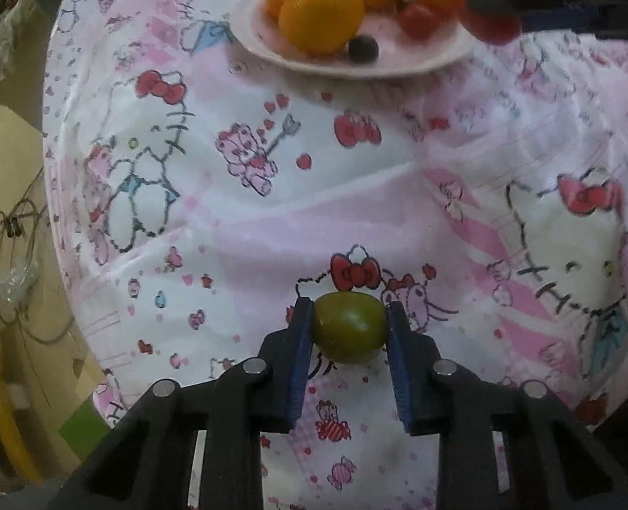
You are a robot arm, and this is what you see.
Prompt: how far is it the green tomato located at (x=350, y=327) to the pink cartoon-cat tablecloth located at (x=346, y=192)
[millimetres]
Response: Straight line: 76 mm.

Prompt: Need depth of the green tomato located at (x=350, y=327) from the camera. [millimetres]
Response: I'd estimate 114 mm.

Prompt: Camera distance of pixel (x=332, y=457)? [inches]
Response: 4.8 in or so.

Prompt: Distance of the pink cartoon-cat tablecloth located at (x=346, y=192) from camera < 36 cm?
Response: Yes

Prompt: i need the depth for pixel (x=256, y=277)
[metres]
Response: About 0.146 m.

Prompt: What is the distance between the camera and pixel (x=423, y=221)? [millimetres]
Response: Estimated at 154 mm.

